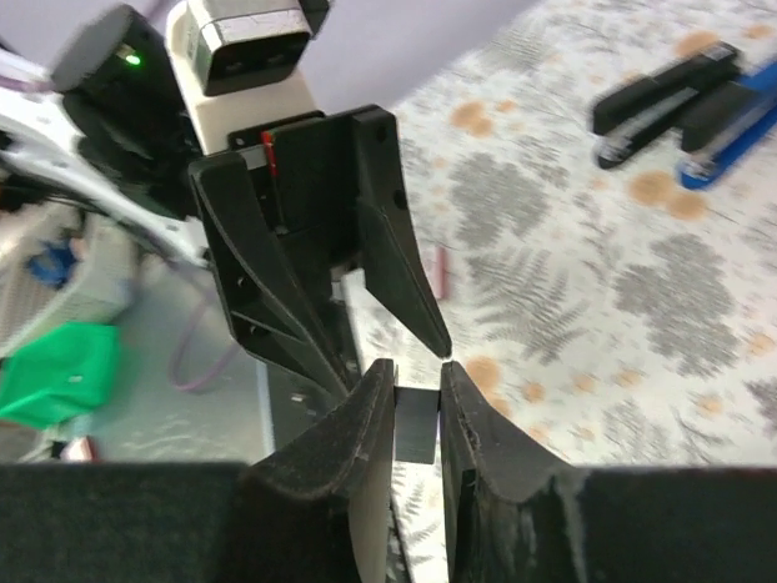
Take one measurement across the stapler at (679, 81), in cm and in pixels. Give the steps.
Real size ≈ 14.1 cm
Endpoints: (602, 138), (729, 45)
Size in pixels = √((729 - 602)² + (138 - 45)²) = 157 px
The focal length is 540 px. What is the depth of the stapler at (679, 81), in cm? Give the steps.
Depth = focal length · real size / size in pixels = 540 · 14.1 / 157 = 48.5 cm
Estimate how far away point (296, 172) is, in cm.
25.1
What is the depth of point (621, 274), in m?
0.474
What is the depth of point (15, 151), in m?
0.475
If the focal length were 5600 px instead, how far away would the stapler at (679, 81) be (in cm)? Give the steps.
Depth = focal length · real size / size in pixels = 5600 · 14.1 / 157 = 502.9 cm
